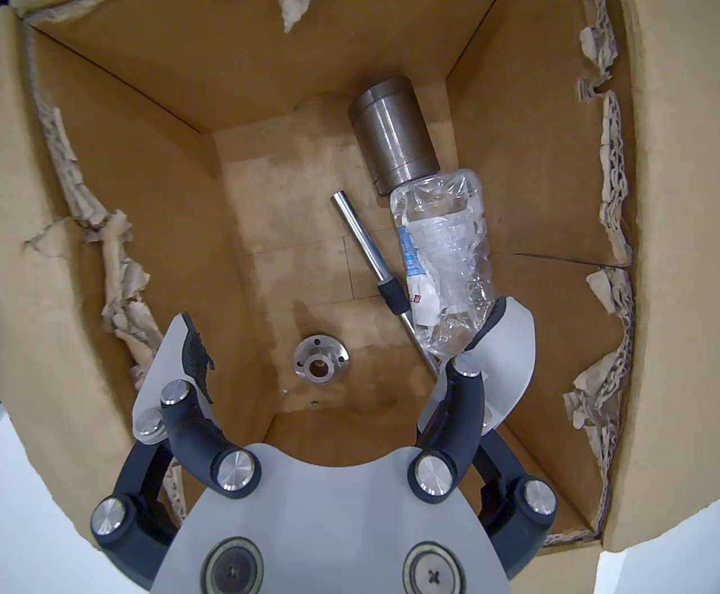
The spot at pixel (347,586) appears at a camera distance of 10.4 cm.
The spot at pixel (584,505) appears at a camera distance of 32.9 cm.
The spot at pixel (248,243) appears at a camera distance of 60.7 cm.
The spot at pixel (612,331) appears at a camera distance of 27.0 cm.
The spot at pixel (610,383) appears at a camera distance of 27.4 cm.
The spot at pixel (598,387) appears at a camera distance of 28.7 cm.
